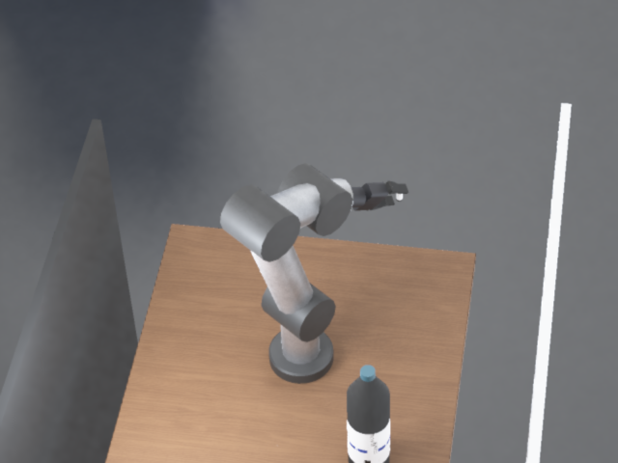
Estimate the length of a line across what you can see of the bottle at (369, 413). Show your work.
Physical size ~ 8.6 cm
Edges: (347, 413), (389, 413)
Apparent size = 389 - 347 = 42 px
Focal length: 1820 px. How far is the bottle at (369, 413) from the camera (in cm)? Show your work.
Distance from the camera = focal length * physical size / apparent size = 1820 * 8.6 / 42 = 372.7 cm
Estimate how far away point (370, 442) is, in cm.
373.2
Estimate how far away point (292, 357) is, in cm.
397.8
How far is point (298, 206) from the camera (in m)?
3.68
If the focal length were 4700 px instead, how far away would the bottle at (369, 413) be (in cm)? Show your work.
Distance from the camera = focal length * physical size / apparent size = 4700 * 8.6 / 42 = 962.4 cm
